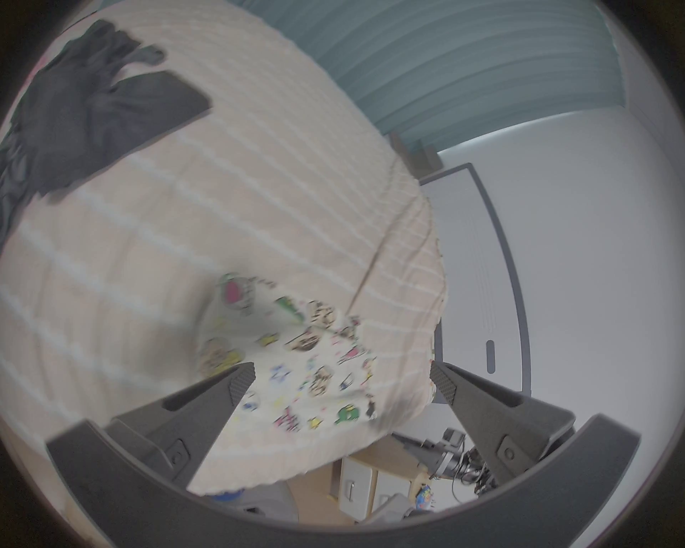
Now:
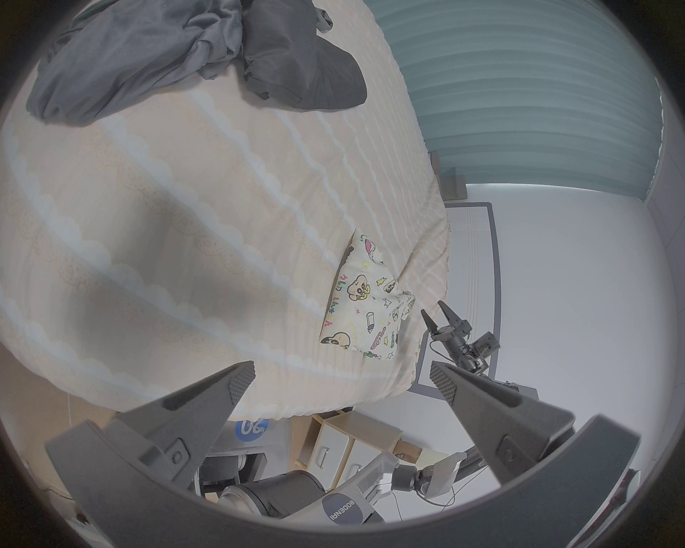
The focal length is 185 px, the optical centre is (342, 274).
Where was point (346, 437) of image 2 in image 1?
[369, 469]
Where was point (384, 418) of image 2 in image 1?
[414, 436]
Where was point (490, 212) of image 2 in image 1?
[474, 173]
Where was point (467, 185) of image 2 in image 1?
[439, 154]
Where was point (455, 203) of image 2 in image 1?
[432, 176]
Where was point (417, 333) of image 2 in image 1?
[420, 343]
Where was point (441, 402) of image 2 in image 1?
hidden
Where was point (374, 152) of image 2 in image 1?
[252, 153]
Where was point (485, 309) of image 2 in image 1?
[499, 285]
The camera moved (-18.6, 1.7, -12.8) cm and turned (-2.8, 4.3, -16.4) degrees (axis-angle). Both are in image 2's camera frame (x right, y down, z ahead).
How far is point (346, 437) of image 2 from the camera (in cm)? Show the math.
Same point in image 1: (369, 469)
Lens distortion: too large to triangulate
Estimated depth ≈ 72.5 cm
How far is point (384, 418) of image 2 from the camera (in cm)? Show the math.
Same point in image 1: (414, 436)
Lens distortion: too large to triangulate
Estimated depth ≈ 93.3 cm
